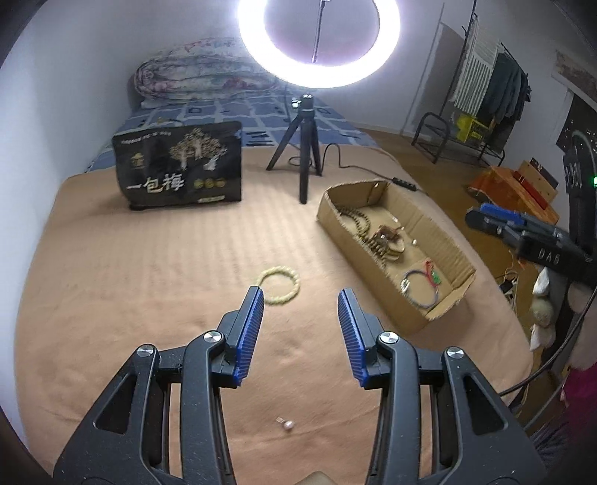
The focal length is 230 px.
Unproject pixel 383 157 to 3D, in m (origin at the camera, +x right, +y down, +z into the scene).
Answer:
(0.268, -0.247, 0.667)

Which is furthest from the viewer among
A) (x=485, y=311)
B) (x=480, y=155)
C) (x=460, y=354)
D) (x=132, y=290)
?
(x=480, y=155)

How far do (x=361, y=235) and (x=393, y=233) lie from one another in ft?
0.223

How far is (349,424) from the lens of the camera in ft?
0.624

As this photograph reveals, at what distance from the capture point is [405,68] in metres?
1.446

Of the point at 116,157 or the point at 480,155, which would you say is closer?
the point at 116,157

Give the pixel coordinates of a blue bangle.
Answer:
(420,289)

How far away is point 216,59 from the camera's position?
0.757m

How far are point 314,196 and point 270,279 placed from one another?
8.61 inches

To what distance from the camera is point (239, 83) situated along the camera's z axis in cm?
89.7

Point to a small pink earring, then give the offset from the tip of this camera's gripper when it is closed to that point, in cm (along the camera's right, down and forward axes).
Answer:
(286, 424), offset (-1.4, 16.7, 5.3)

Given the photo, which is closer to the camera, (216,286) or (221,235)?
(216,286)

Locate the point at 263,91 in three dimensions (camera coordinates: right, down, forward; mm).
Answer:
(-181, -720, 977)

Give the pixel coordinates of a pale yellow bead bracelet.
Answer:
(280, 285)

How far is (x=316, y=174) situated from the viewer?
20.52 inches

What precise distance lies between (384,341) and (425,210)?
52.3cm

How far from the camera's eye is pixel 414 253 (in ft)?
1.266

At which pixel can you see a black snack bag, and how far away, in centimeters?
(179, 166), 33.9 centimeters

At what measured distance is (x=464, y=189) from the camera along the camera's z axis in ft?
4.740

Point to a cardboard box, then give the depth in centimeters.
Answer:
[437,231], 36.2 centimeters

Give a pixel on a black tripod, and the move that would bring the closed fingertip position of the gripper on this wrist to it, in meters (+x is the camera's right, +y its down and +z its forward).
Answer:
(306,149), offset (0.013, -0.194, 0.275)

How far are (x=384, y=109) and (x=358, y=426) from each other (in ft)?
7.146

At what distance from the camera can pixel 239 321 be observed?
8.9cm
